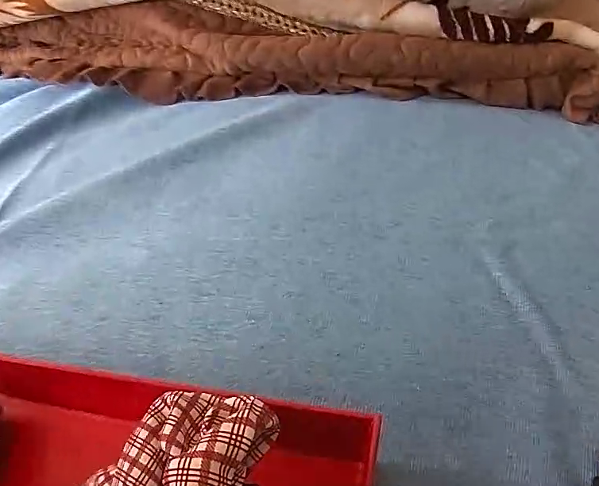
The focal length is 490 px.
1. Could you estimate how far point (x=184, y=291) is from the camera?
[A] 123 millimetres
[B] 218 millimetres
[C] 69 millimetres
[B] 218 millimetres
2. What distance separates point (x=247, y=221) from the camera?
[A] 177 millimetres
[B] 249 millimetres
[B] 249 millimetres
3. Using depth, how far is point (x=384, y=261) from point (x=347, y=52)?
[A] 624 millimetres
[B] 175 millimetres
[C] 331 millimetres
[B] 175 millimetres
4. Looking at this photo, would you say point (x=347, y=52) is nearer to the camera than point (x=384, y=261)?
[A] Yes
[B] No
[B] No
5. how far away is point (x=222, y=20) from the camera in this shot
[A] 336 millimetres
[B] 178 millimetres
[C] 94 millimetres
[A] 336 millimetres
6. Guess how far point (x=372, y=201) is from the lens.
[A] 254 millimetres
[B] 396 millimetres
[A] 254 millimetres
7. Judging from the image, how far is point (x=247, y=221) from point (x=184, y=291)?
[A] 52 millimetres
[B] 34 millimetres
[A] 52 millimetres
8. How far back from the lens is point (x=531, y=230)?
[A] 407 millimetres
[B] 707 millimetres
[C] 234 millimetres
[D] 1227 millimetres
[C] 234 millimetres
